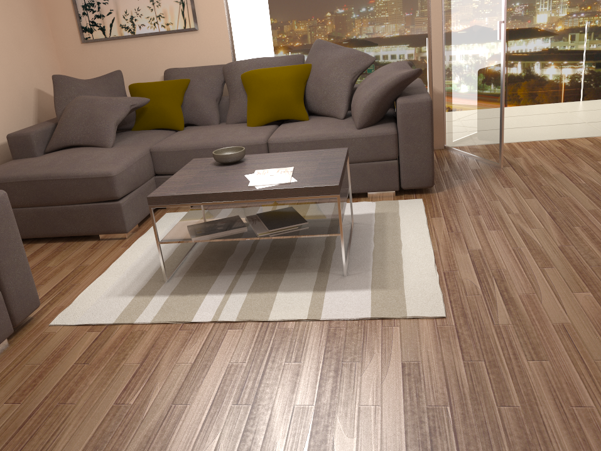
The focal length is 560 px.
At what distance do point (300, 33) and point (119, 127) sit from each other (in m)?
1.99

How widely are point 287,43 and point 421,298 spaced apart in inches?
140

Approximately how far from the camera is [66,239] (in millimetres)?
4350

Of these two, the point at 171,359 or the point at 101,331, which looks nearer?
the point at 171,359

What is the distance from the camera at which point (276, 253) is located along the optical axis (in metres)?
3.62

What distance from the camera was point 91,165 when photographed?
415 centimetres

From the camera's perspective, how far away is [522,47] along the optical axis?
28.8 feet

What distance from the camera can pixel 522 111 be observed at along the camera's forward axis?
22.9ft

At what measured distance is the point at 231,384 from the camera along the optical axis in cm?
239

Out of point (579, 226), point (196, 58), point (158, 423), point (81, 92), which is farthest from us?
point (196, 58)

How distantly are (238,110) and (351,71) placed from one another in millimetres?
1113

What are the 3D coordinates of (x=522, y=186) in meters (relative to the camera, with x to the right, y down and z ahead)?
(1.73, -0.30, 4.35)

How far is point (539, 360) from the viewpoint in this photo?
7.59 ft

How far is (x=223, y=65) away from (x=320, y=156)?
6.85 ft

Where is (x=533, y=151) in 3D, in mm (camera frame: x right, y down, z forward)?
(2192, -694, 5241)

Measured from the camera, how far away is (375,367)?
2.39 meters

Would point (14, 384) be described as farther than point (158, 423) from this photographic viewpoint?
Yes

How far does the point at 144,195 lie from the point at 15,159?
1.27 metres

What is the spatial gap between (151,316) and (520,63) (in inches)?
311

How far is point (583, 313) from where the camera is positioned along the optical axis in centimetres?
261

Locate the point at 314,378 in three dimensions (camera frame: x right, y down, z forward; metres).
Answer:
(0.06, 0.65, 2.37)

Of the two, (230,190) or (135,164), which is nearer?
(230,190)

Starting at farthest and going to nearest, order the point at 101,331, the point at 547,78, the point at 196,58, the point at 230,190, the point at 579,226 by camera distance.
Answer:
the point at 547,78, the point at 196,58, the point at 579,226, the point at 230,190, the point at 101,331
